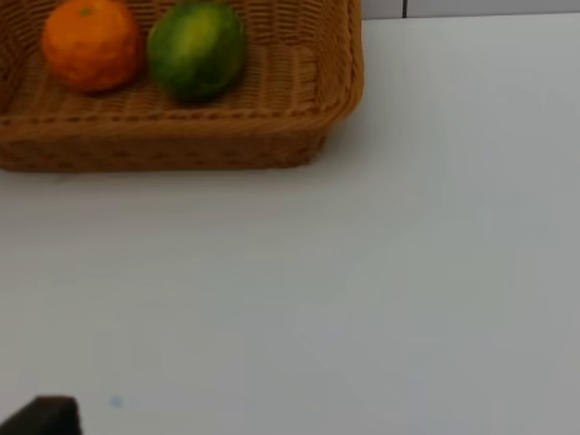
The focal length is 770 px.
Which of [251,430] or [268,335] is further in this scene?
[268,335]

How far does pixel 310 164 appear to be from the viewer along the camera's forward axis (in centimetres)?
55.8

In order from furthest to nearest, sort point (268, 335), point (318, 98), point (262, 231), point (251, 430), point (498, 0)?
point (498, 0), point (318, 98), point (262, 231), point (268, 335), point (251, 430)

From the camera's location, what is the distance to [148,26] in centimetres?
63.1

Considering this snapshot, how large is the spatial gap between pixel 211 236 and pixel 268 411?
139mm

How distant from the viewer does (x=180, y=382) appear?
43.9cm

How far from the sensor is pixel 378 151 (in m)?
0.564

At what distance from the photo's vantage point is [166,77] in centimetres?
57.4

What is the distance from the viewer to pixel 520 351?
1.431ft

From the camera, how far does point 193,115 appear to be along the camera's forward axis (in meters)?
0.498

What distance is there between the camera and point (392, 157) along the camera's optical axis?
0.557 m

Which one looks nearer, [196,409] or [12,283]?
[196,409]

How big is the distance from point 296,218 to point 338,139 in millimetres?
86

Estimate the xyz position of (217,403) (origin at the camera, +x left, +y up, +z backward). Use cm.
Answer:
(4.0, -10.2, -42.8)

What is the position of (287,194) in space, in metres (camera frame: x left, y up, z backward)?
(0.002, 0.016, -0.539)

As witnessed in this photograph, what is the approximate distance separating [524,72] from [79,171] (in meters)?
0.351

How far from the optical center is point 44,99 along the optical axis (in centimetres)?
61.6

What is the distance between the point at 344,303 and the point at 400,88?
0.718ft

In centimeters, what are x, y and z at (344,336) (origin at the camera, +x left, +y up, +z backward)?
(-3.2, -7.0, -45.2)

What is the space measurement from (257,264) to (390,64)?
0.767ft

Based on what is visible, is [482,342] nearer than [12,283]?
Yes

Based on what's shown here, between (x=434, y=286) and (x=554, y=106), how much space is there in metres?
0.203

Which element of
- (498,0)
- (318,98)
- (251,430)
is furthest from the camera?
(498,0)
